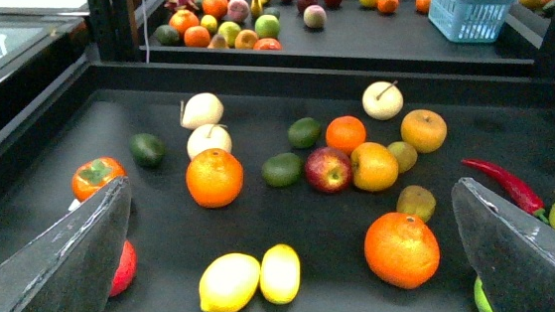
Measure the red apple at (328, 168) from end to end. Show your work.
Physical size ≈ 7.9 cm
Edge pixels: (328, 147), (328, 193)
Size in the image = 193 - 147 = 46 px
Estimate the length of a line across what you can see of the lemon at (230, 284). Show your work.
Physical size ≈ 7.6 cm
Edge pixels: (200, 280), (257, 288)
Size in the image = √((257 - 200)² + (288 - 280)²) = 58 px
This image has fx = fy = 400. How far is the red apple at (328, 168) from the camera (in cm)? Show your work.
Distance = focal length · physical size / size in the image = 400 · 7.9 / 46 = 68.7 cm
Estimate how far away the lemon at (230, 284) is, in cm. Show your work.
Distance = focal length · physical size / size in the image = 400 · 7.6 / 58 = 52.4 cm
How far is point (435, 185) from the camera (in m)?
0.710
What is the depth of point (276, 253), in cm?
55.2
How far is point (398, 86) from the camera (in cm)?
95.3
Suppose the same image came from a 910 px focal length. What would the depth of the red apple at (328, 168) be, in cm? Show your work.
Distance = focal length · physical size / size in the image = 910 · 7.9 / 46 = 156.3 cm
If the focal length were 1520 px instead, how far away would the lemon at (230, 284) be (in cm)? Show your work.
Distance = focal length · physical size / size in the image = 1520 · 7.6 / 58 = 199.2 cm
